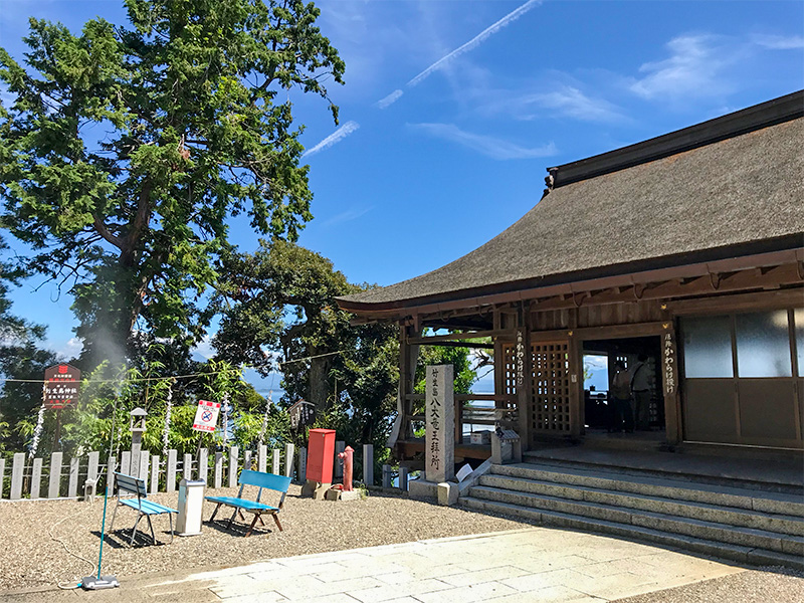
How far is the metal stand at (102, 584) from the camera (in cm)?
491.4
